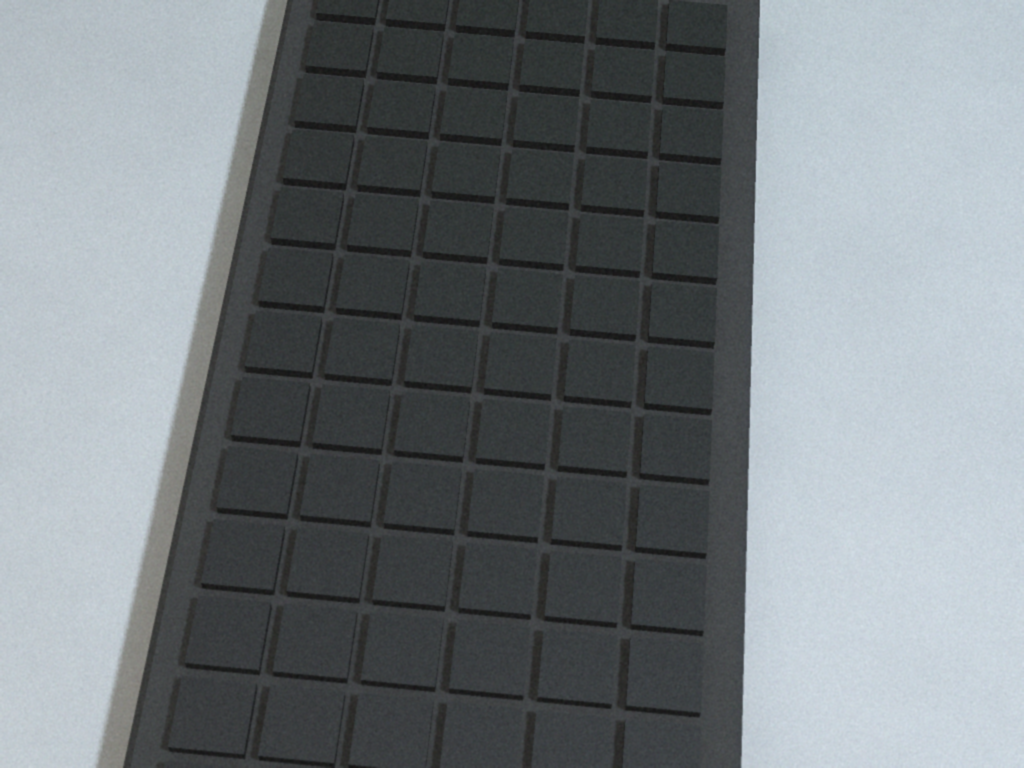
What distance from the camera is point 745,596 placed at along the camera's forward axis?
405mm

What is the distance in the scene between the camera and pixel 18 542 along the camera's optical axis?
42.0 centimetres

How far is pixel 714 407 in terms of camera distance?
0.43 m

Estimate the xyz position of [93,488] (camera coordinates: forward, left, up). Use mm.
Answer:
(429, 99, -25)

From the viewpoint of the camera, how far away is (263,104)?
1.617 ft

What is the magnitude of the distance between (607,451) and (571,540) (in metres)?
0.03

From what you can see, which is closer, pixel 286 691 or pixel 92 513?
pixel 286 691

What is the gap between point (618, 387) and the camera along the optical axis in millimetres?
428

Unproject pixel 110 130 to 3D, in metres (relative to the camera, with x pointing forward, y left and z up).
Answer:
(0.486, 0.108, 0.068)

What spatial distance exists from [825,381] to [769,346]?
0.02 metres

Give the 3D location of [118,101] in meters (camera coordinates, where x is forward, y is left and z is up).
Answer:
(0.492, 0.107, 0.077)

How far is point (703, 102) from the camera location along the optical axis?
47.6 cm

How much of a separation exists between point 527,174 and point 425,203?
1.07 inches

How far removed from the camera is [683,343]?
0.44 metres

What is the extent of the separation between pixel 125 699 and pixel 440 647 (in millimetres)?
72

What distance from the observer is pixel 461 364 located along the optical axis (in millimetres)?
430

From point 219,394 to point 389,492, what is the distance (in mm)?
50

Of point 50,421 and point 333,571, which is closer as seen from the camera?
point 333,571

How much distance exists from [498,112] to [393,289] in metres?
0.06

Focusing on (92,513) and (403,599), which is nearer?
(403,599)

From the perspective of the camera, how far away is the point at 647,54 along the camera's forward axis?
0.48m
